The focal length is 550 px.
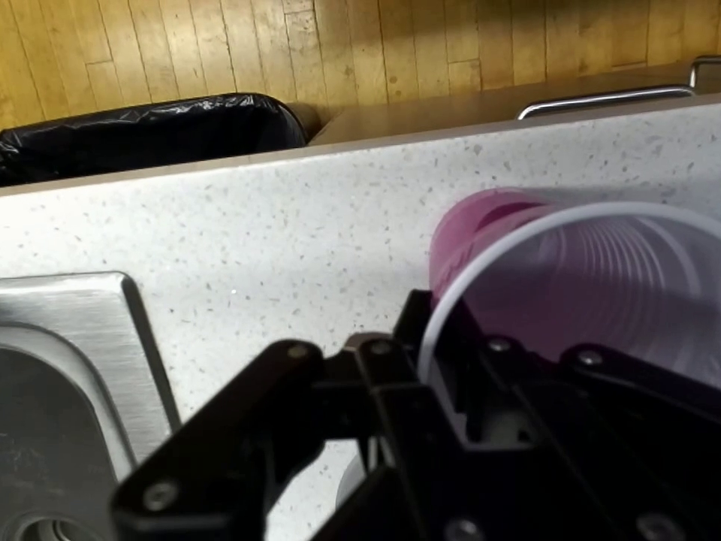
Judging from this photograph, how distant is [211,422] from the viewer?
0.330 feet

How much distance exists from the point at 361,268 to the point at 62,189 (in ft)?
0.481

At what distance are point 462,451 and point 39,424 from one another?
47.6 cm

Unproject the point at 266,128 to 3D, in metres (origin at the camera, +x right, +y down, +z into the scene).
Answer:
(-0.102, -0.155, 0.593)

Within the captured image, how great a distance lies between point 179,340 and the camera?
0.906ft

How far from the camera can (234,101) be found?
1.955 feet

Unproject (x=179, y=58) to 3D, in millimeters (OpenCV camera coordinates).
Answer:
(-355, -414, 1057)

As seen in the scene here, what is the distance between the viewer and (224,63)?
3.471 feet

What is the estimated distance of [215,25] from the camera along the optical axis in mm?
1034

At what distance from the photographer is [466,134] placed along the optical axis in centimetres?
23.7

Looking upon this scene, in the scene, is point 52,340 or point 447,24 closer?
point 52,340

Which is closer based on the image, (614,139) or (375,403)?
(375,403)

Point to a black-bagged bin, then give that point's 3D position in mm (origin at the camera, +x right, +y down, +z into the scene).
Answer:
(143,139), at (-248, -150, 615)

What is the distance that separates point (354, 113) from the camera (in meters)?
1.037

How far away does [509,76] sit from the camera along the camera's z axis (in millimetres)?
1056

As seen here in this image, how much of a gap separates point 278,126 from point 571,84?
67.2 cm

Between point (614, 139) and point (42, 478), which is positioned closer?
point (614, 139)

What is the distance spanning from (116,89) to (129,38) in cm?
10.1
